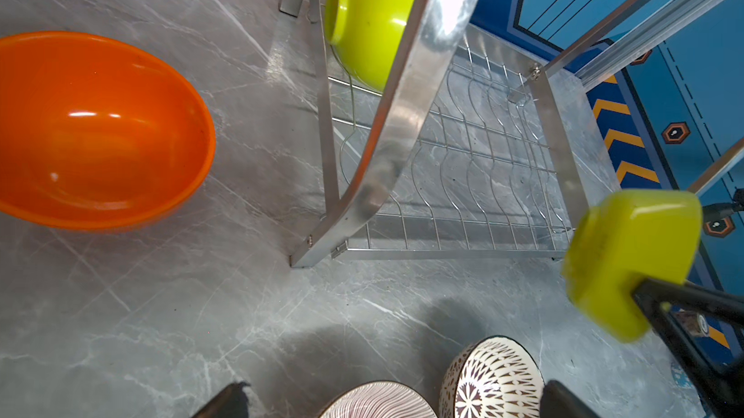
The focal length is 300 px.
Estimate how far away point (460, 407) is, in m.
0.281
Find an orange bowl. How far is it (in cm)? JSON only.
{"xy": [94, 142], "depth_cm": 18.8}
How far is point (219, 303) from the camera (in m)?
0.218
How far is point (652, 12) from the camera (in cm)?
64.6
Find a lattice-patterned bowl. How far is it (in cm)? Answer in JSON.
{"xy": [494, 383], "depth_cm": 29.9}
